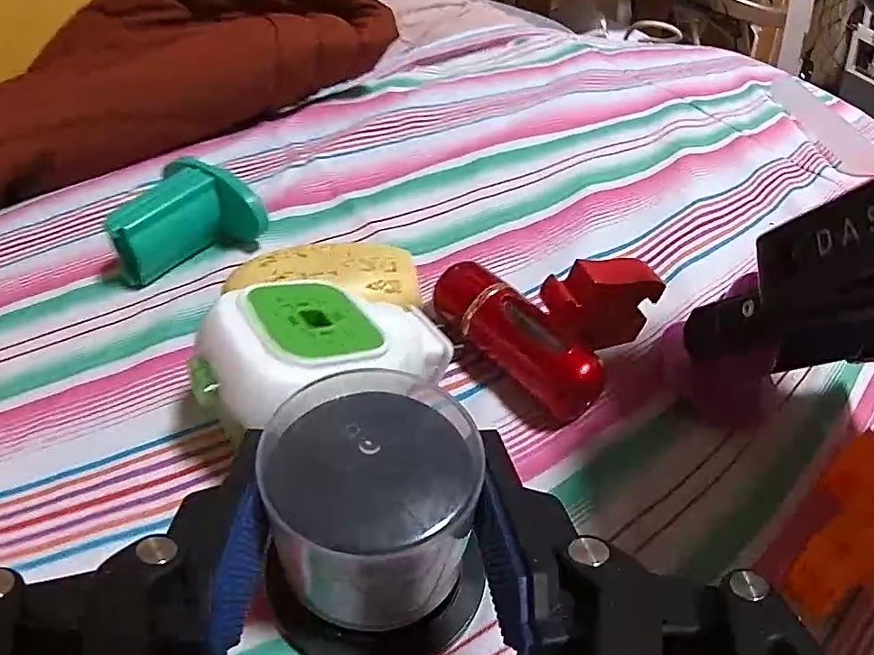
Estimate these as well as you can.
Q: If a sideways scanning beam hits the black lid after the green flanged tube, is it travelling toward the left or right?
A: right
Q: Does the left half of the photo contain more or less of the green flanged tube than the right half?
A: more
Q: Under the rule 'ignore the black lid unless it is the farther of it and the green flanged tube from the lens', is the black lid ignored?
A: yes
Q: If this image were mirrored top-to-bottom, would the red cylinder at pixel <517, 340> then be to the right or left of the black lid?
A: right
